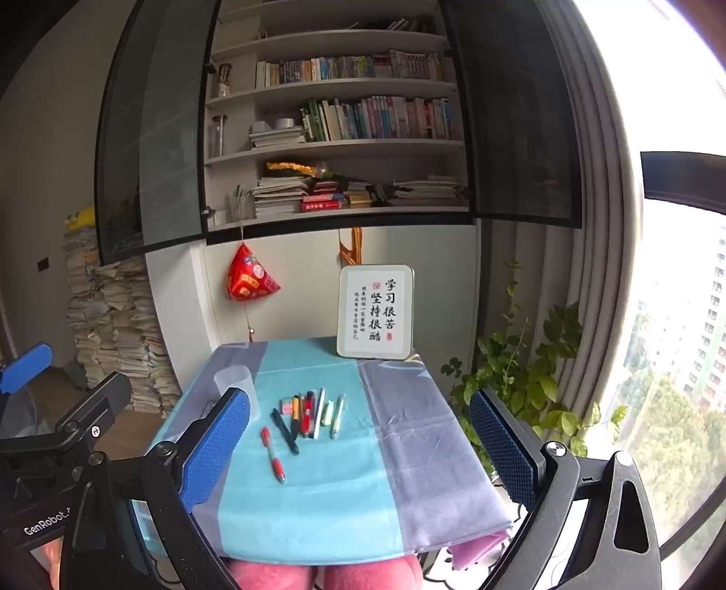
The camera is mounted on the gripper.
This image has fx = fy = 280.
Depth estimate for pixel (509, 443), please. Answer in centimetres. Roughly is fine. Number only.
7
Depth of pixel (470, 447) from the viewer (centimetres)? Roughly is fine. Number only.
39
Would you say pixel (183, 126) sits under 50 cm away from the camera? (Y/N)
N.
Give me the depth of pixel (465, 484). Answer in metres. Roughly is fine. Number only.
0.32
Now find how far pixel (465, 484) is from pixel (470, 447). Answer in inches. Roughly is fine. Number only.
3
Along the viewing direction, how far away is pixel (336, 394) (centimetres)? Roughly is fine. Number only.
57
